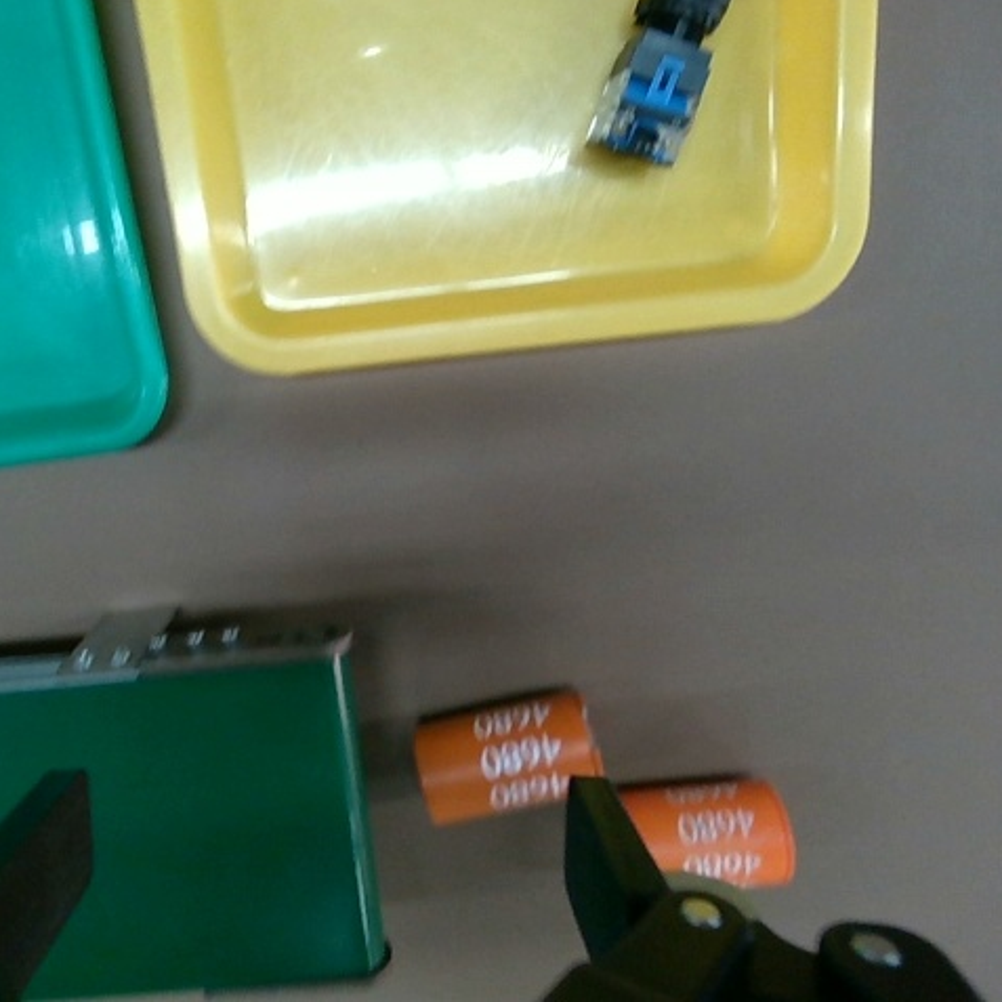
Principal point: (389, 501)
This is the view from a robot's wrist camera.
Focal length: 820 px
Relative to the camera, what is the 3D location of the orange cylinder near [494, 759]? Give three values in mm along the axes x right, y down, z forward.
[46, 113, 356]
